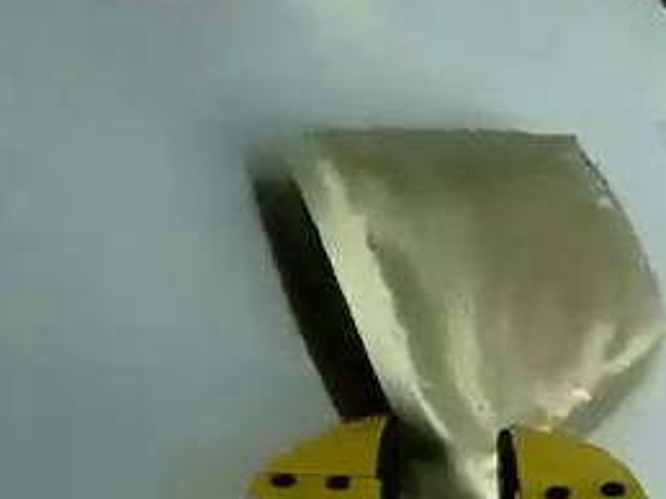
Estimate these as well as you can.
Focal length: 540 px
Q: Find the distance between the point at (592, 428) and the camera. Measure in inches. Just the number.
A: 7.2
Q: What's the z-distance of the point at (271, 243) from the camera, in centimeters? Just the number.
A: 15.3
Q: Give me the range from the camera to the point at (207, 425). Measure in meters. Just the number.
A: 0.119
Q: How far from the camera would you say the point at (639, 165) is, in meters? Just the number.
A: 0.331
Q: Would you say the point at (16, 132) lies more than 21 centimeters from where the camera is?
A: No.
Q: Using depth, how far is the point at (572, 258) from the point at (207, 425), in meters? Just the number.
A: 0.146
